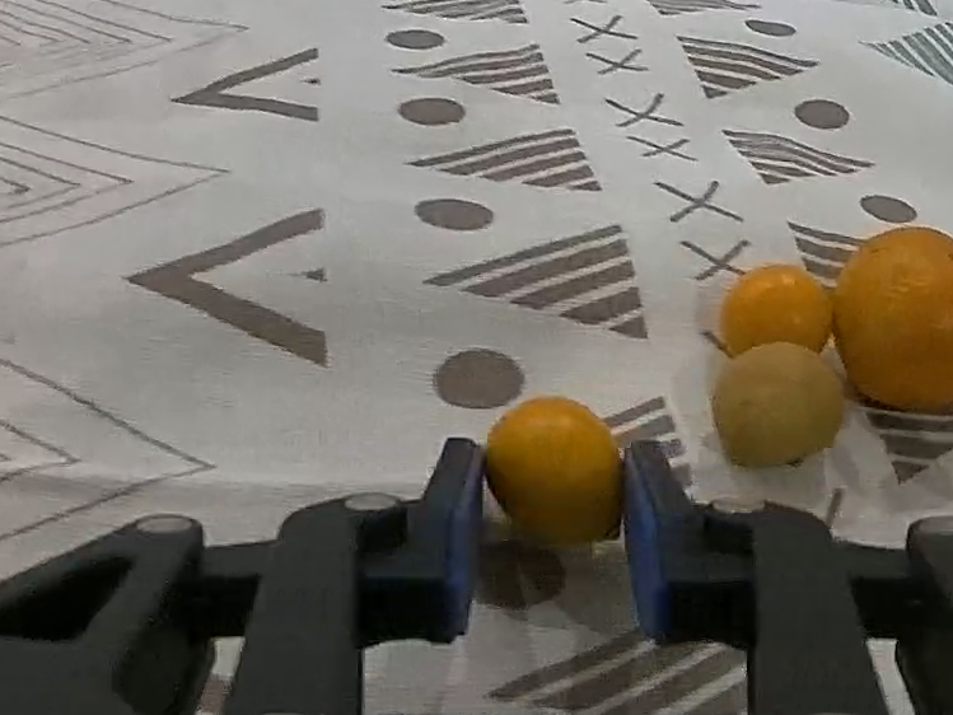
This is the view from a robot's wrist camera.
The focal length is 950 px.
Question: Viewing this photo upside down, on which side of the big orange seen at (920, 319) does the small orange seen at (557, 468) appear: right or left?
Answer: right

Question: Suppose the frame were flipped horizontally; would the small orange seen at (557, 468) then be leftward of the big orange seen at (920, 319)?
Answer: no

